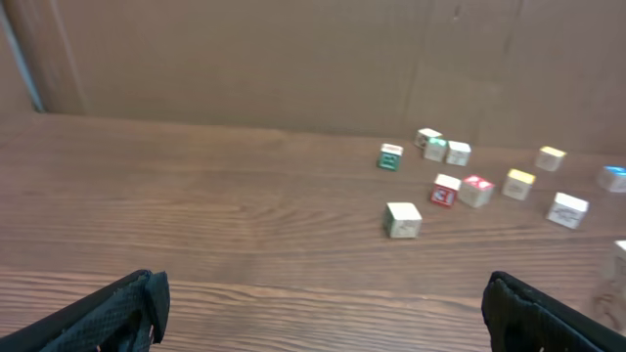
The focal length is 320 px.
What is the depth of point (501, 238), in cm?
37.9
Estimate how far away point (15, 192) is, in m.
0.392
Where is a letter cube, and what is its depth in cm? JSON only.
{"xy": [446, 184], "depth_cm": 41.9}
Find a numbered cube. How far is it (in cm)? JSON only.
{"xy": [520, 180], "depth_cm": 44.5}
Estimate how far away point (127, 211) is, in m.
0.375
